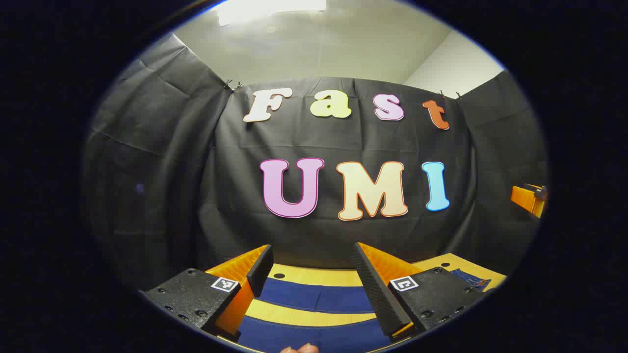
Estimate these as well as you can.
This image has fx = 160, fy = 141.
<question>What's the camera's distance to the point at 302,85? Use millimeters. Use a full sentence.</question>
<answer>The range from the camera to the point at 302,85 is 730 mm.</answer>
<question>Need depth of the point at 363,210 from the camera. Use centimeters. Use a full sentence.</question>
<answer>In this image, the depth of the point at 363,210 is roughly 53.4 cm.</answer>
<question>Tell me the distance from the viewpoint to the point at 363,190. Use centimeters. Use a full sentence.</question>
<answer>The point at 363,190 lies at roughly 54.6 cm from the camera.</answer>
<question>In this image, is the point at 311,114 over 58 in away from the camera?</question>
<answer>No</answer>
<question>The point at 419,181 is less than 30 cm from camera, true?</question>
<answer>No</answer>
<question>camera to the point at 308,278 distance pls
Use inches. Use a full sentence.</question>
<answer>In camera coordinates, the point at 308,278 has a depth of 21.2 in.</answer>
